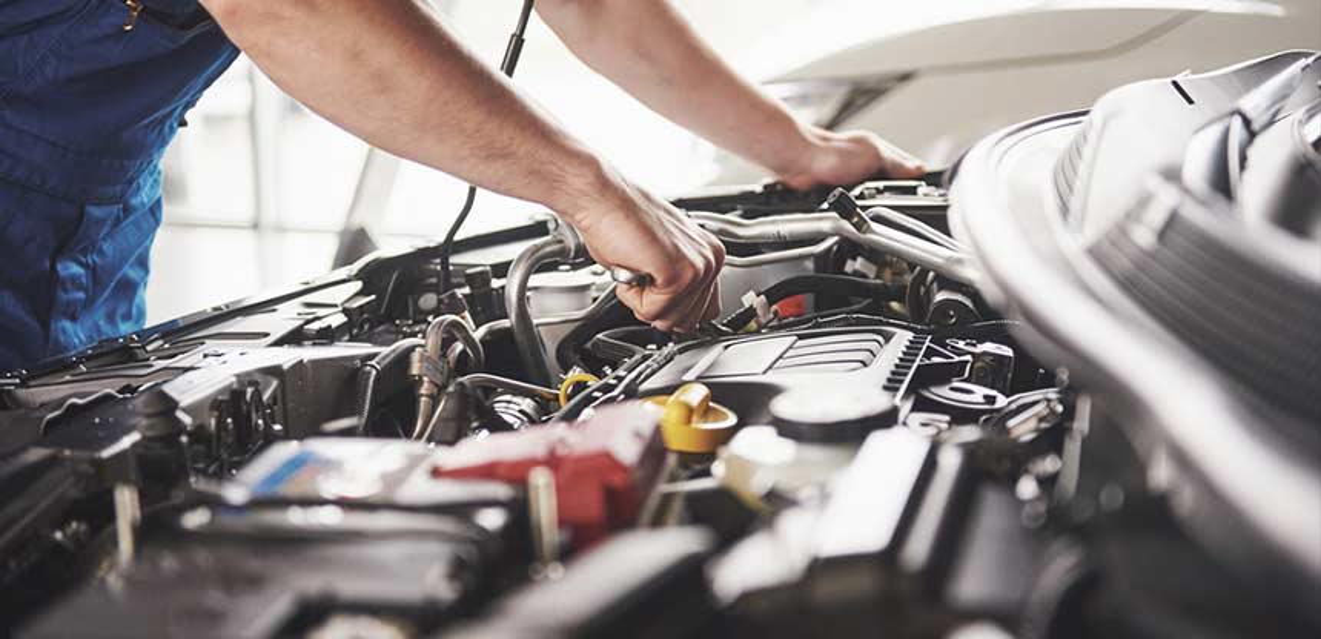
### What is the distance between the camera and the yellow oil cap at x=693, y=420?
1.39 m

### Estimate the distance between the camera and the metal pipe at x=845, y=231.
1.93 m

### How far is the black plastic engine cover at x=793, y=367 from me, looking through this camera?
1.58 m

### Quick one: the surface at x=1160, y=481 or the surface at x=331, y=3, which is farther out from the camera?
The surface at x=331, y=3

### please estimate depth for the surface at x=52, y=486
1.29 m

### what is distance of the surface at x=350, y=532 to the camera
1.09 m

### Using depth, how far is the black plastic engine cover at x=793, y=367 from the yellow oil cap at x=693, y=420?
0.21 m

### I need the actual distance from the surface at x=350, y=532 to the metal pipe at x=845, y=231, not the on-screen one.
0.98 m

